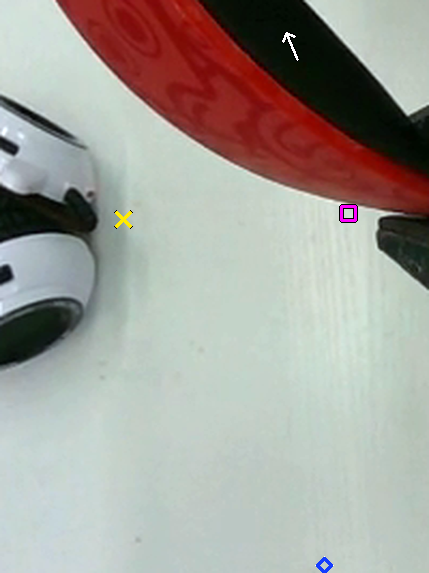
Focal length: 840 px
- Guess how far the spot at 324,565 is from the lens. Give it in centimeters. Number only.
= 43.4
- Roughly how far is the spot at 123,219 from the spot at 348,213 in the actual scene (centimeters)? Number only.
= 13.3
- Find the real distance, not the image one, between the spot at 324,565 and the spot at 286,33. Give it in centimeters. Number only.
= 38.0
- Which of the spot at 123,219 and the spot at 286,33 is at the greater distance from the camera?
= spot at 123,219
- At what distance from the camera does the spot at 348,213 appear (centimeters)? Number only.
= 46.0
